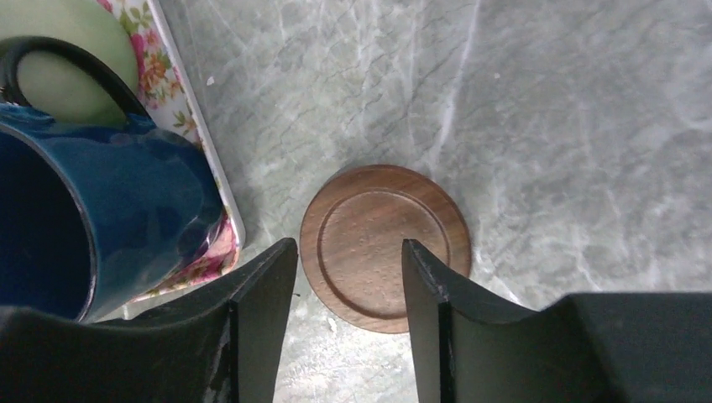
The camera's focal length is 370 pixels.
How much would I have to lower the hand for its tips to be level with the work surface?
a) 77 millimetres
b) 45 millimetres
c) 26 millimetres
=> b)
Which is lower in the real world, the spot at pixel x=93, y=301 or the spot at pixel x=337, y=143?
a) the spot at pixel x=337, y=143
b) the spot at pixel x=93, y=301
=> a)
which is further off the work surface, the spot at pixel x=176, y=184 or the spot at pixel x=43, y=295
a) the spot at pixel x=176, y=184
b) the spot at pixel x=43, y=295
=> b)
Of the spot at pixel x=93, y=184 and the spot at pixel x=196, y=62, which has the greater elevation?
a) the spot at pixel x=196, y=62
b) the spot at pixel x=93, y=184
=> b)
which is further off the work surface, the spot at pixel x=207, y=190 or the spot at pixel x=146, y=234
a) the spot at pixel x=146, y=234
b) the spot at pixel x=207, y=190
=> a)
